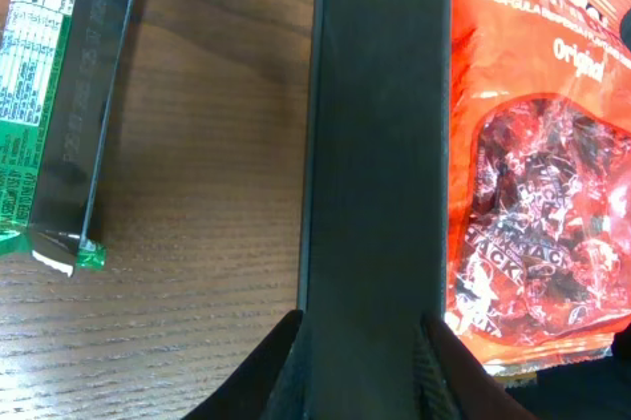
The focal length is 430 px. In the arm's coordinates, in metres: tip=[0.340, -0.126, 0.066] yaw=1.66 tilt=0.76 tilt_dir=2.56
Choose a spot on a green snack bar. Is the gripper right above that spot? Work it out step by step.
Green snack bar: pixel (24, 206)
Going straight down, the gripper lands at: (250, 290)
Gap right in the image ≈ -0.069 m
Gap up in the image ≈ 0.028 m
Image right, in the arm's axes = (cos(yaw), sin(yaw)) = (cos(1.66), sin(1.66)) = (-0.089, 0.996)
Image up, in the arm's axes = (-sin(yaw), cos(yaw)) = (-0.996, -0.089)
Move = gap right * image right + gap up * image up = -0.069 * (-0.089, 0.996) + 0.028 * (-0.996, -0.089) = (-0.022, -0.071) m
Target = tip + move = (0.340, -0.126) + (-0.022, -0.071) = (0.318, -0.197) m
Distance to move = sqrt((-0.022)^2 + (-0.071)^2) = 0.074 m
Lined up (within 0.02 m)? 0.074 >= 0.02, so no
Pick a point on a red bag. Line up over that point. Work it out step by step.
Red bag: pixel (558, 255)
Going straight down, the gripper lands at: (250, 290)
Gap right in the image ≈ 0.075 m
Gap up in the image ≈ 0.015 m
Image right, in the arm's axes = (cos(yaw), sin(yaw)) = (cos(1.66), sin(1.66)) = (-0.089, 0.996)
Image up, in the arm's axes = (-sin(yaw), cos(yaw)) = (-0.996, -0.089)
Move = gap right * image right + gap up * image up = 0.075 * (-0.089, 0.996) + 0.015 * (-0.996, -0.089) = (-0.022, 0.073) m
Target = tip + move = (0.340, -0.126) + (-0.022, 0.073) = (0.318, -0.053) m
Distance to move = sqrt((-0.022)^2 + 0.073^2) = 0.076 m
Lined up to begin with (within 0.02 m)? 0.076 >= 0.02, so no
